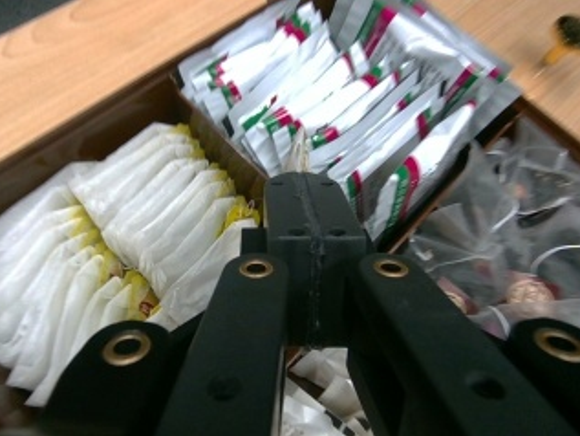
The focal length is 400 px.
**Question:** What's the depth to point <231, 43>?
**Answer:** 191 mm

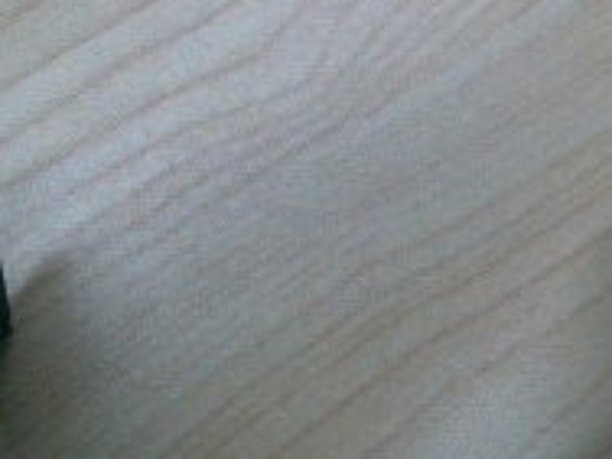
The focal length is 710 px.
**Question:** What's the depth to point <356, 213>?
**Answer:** 104 mm

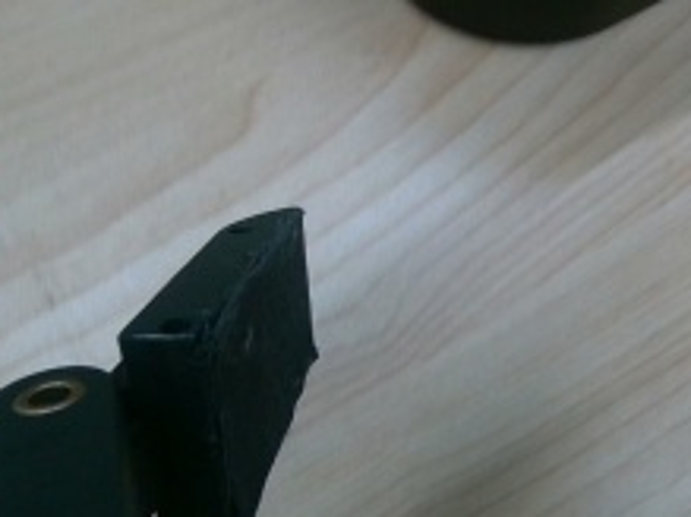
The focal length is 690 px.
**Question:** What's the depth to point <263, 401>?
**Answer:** 90 mm

